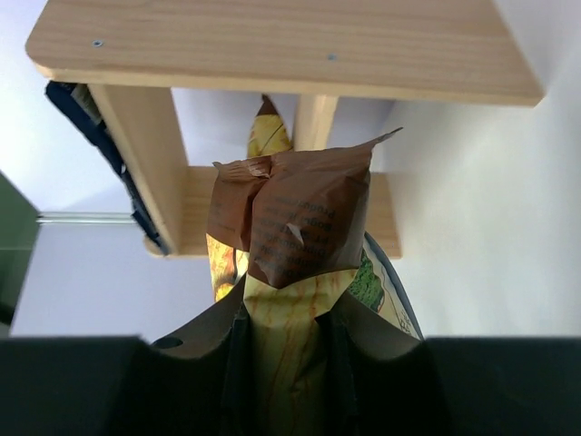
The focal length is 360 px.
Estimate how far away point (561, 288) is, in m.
0.32
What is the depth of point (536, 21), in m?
0.35
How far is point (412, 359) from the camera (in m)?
0.03
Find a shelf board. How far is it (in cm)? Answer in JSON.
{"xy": [450, 50], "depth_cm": 35.8}
